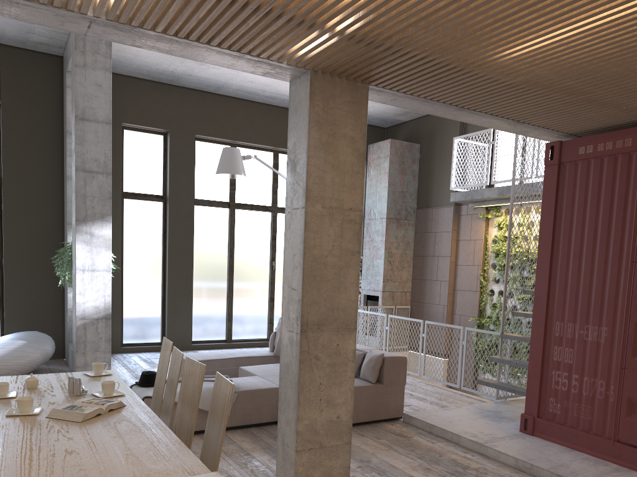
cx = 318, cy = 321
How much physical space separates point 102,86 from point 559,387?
7.33 metres

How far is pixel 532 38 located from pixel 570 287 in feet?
9.42

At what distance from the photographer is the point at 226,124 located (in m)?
10.9

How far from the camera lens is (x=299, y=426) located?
427 centimetres

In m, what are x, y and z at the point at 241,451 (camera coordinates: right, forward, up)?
(-0.75, 5.30, -1.28)

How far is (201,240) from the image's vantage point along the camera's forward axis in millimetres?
11152

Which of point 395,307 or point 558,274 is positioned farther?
point 395,307

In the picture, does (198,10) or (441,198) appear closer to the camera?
(198,10)

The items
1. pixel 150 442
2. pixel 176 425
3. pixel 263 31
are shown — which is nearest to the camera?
pixel 150 442

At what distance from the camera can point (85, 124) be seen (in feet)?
25.8

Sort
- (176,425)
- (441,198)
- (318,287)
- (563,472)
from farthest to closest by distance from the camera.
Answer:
(441,198), (563,472), (318,287), (176,425)

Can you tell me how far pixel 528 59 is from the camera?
365cm

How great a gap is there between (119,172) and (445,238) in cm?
646

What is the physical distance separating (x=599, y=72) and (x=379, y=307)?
26.3ft

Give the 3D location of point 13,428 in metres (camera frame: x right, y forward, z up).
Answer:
(-1.68, 3.00, -0.59)

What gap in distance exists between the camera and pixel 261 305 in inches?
472

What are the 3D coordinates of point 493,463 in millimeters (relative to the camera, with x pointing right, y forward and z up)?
(1697, 5288, -1383)

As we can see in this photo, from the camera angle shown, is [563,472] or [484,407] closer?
[563,472]

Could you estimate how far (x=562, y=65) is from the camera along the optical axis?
370cm

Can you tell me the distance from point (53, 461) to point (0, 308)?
7.95 meters

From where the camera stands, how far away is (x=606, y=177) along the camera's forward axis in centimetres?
515

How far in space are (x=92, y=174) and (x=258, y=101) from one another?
14.8 ft

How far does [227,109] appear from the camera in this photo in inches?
430
